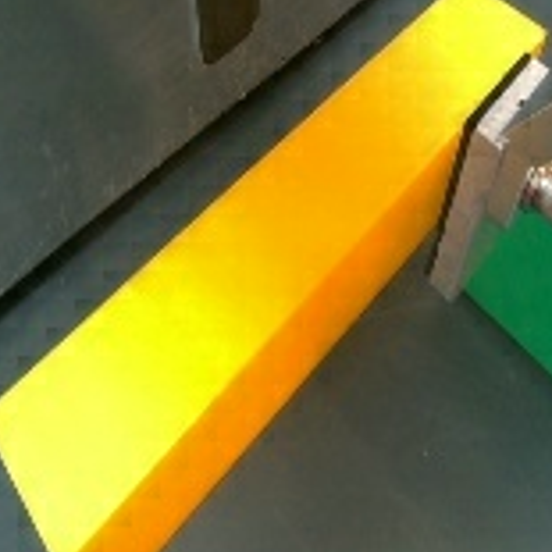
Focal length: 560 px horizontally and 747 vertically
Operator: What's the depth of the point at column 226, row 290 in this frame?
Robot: around 151 millimetres
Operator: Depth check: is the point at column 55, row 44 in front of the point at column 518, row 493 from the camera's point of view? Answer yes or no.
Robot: no
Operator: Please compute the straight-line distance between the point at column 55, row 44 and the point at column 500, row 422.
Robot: around 172 millimetres
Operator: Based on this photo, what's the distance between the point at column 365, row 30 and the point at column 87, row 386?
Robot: around 179 millimetres
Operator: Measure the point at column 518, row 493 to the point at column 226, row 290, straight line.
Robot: around 96 millimetres
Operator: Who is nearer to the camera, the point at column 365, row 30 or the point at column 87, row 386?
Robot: the point at column 87, row 386
